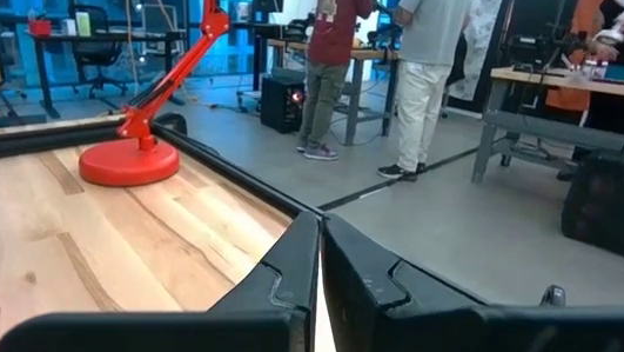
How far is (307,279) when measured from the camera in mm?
69

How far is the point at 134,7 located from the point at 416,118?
113.34 inches

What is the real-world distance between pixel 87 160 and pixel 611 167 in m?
2.222

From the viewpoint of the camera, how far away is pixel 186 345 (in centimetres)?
3.4

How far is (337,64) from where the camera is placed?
2.379 metres

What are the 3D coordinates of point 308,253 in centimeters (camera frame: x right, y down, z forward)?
(-0.1, 1.6, 8.0)

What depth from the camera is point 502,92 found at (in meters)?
2.354

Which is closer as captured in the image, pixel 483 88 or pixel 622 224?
pixel 622 224

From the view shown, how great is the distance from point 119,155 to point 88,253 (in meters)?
0.228

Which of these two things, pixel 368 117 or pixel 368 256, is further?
pixel 368 117

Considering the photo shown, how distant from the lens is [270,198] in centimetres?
52.6

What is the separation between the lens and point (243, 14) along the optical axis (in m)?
3.916

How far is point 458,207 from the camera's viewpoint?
88.64 inches

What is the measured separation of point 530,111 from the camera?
2414 millimetres

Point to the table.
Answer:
[377,54]

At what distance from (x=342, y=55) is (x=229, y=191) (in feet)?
6.510

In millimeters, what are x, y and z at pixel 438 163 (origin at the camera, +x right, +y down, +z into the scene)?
(949, -98, 2927)

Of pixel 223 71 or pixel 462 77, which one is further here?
pixel 223 71
